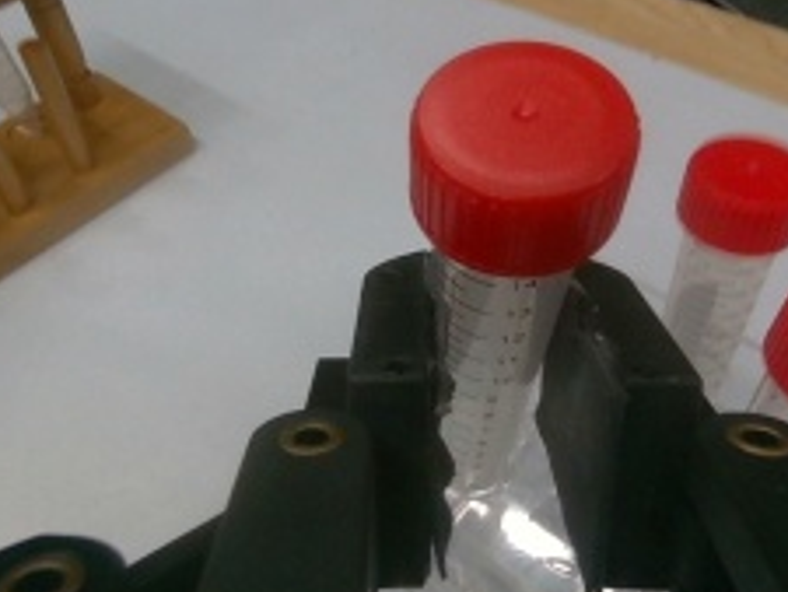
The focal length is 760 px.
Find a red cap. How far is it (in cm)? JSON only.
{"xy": [523, 113], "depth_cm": 5.7}
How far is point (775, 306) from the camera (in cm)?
26.8
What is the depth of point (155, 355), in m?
0.263
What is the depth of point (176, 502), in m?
0.227
